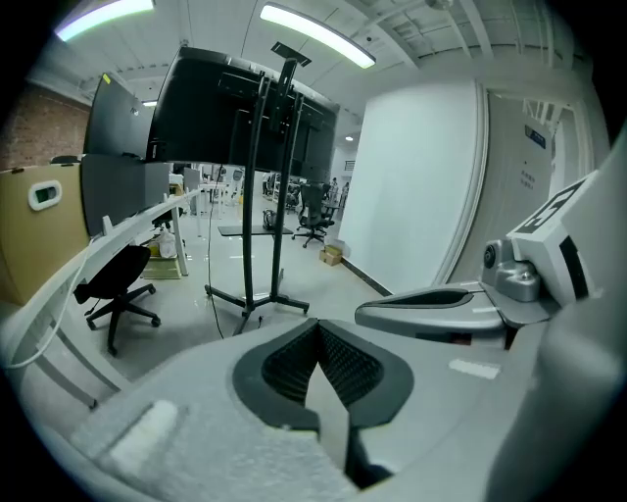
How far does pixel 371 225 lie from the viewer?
1.616 metres

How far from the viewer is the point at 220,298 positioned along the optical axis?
1037mm

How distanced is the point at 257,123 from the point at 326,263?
1709 millimetres

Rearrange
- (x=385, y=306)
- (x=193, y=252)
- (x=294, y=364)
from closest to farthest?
(x=294, y=364) → (x=385, y=306) → (x=193, y=252)

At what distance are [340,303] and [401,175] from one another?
137.6 cm

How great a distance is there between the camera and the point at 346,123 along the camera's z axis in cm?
291.9

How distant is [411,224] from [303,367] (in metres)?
1.487

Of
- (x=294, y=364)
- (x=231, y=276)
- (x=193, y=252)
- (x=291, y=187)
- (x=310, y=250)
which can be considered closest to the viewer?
(x=294, y=364)

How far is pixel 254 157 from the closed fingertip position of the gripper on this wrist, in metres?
0.779

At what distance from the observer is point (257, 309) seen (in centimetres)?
103.8

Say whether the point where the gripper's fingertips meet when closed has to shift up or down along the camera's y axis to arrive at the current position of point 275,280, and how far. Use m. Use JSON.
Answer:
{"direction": "down", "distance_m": 0.183}

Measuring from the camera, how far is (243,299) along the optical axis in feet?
3.113

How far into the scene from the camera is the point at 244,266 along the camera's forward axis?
2.693 feet

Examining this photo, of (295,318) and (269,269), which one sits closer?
(295,318)

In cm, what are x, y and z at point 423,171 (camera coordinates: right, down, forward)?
(97.2, -69.4, 107.6)

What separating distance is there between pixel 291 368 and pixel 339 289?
4.912 feet

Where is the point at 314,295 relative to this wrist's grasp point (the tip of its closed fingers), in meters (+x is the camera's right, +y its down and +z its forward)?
(-0.020, 0.393, 1.224)

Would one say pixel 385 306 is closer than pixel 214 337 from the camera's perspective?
Yes

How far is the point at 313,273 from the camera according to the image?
1703mm

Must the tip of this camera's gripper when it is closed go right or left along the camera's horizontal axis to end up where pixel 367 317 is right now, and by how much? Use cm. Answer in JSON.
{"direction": "right", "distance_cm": 3.0}

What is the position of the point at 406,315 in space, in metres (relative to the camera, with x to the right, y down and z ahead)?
(0.056, 0.042, 0.079)

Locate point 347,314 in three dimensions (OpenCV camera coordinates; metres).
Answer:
(0.264, 0.566, 1.179)

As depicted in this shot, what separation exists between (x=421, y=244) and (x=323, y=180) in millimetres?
1010

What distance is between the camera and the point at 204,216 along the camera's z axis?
286.9 centimetres

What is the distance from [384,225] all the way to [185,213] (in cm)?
398.5

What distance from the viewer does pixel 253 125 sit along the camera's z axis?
555 millimetres

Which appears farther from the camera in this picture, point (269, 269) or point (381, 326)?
point (269, 269)
